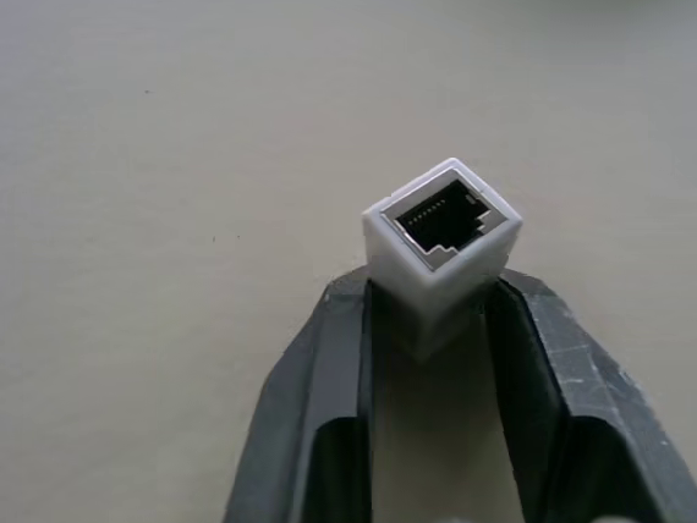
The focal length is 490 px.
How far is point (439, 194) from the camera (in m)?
0.080
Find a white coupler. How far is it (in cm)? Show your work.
Position in the image: (440, 237)
Endpoints: (387, 290), (505, 200)
Span in pixels = sqrt((505 - 387)**2 + (290 - 200)**2) = 148 px
Actual span ~ 2.4 cm
Distance = focal length * actual span / span in pixels = 490 * 2.4 / 148 = 7.9 cm
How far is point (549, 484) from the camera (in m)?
0.065
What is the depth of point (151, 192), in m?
0.119
